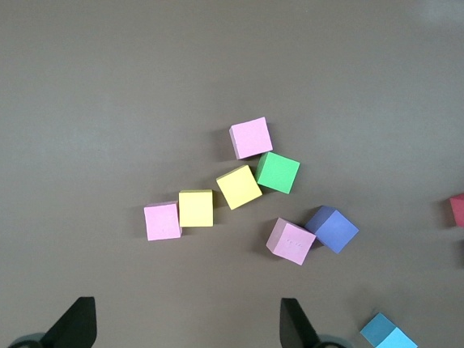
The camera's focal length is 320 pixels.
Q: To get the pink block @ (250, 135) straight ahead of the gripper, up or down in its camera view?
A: up
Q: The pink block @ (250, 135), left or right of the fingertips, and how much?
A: right 0.085 metres
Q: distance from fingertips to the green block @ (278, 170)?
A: about 0.433 metres
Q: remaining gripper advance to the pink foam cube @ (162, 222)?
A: about 0.403 metres
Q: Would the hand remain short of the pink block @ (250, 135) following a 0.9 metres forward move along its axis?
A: no
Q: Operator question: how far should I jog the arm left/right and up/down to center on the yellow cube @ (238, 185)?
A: right 0.065 metres, up 0.048 metres
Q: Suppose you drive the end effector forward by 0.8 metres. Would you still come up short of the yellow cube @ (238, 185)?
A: no
